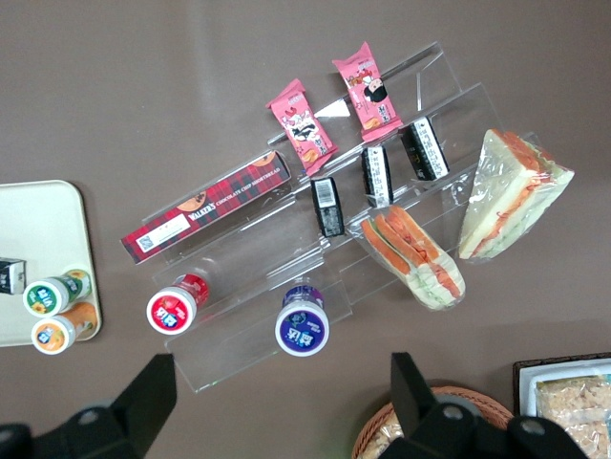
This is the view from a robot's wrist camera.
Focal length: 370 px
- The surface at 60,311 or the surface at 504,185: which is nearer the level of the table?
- The surface at 60,311
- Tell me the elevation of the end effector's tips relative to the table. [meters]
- 0.438 meters
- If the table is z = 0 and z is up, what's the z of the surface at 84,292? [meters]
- 0.019 meters
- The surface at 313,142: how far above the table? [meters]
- 0.064 meters
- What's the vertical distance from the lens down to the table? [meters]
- 0.585 meters
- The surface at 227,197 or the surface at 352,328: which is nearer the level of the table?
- The surface at 352,328
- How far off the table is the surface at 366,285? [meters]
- 0.000 meters
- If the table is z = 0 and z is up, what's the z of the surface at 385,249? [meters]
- 0.208 meters
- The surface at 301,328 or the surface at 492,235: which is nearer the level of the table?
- The surface at 492,235
